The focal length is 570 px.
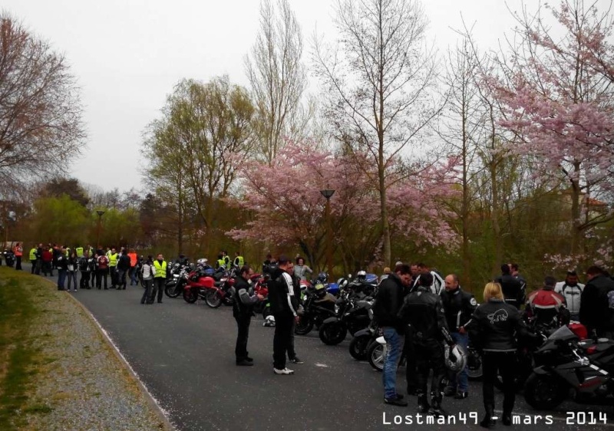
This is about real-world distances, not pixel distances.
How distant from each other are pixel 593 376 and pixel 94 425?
5.98 metres

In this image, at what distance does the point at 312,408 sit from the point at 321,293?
6.71 meters

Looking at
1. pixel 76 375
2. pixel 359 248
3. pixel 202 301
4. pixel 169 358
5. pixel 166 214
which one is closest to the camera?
pixel 76 375

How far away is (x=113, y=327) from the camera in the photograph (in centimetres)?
1388

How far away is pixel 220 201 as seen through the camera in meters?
40.1

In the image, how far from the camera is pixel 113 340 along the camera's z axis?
1194 centimetres

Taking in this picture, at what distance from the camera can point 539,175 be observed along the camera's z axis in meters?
13.8

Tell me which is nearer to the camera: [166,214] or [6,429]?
[6,429]

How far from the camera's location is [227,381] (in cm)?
854

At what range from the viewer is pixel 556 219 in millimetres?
24766

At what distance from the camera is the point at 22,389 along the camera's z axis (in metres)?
7.57

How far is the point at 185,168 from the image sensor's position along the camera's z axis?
41.5m

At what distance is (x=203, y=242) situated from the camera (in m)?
41.4

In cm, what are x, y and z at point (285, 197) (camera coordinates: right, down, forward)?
(-107, -88, 2797)

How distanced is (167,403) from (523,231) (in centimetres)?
2036

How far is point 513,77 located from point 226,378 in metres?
9.94

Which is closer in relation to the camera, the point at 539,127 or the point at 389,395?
the point at 389,395

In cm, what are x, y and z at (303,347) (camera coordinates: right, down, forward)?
(-7, 274, 1194)

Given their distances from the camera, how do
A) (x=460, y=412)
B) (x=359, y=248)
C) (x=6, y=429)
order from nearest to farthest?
(x=6, y=429)
(x=460, y=412)
(x=359, y=248)

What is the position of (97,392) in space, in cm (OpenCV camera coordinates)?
(-277, 233, 756)

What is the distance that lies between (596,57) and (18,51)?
20768 millimetres

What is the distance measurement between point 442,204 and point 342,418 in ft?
72.4

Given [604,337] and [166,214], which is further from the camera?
[166,214]
